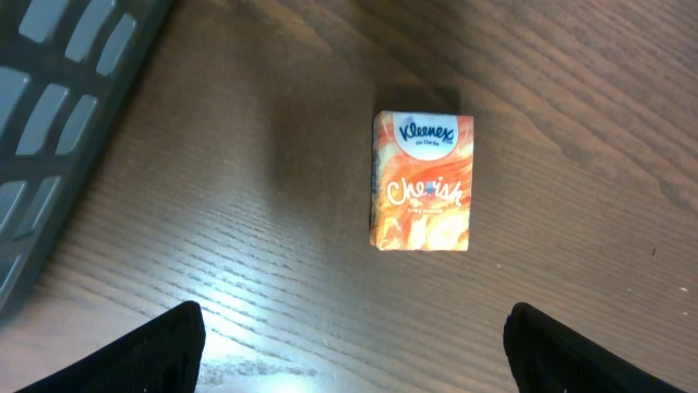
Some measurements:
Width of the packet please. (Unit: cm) About 5 cm
